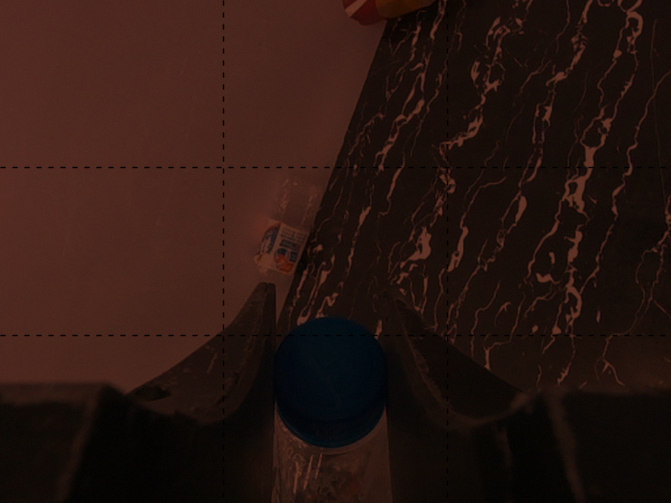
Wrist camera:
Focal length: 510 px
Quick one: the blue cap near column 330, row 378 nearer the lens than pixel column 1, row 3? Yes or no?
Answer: Yes.
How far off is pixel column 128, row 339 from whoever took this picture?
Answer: About 74.6cm.
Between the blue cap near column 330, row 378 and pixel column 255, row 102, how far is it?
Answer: I'd say 67.6cm.
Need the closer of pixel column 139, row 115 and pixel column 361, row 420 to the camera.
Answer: Pixel column 361, row 420, it seems.
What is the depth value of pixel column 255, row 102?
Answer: Roughly 74.0cm.
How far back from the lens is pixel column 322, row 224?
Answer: Its depth is about 77.9cm.
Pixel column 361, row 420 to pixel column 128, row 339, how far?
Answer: My estimate is 70.5cm.
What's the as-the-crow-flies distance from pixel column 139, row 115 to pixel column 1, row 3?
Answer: Around 18.3cm, point to point.
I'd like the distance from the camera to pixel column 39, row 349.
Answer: Estimated at 68.7cm.
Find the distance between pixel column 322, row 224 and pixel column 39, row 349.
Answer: About 42.3cm, straight-line.
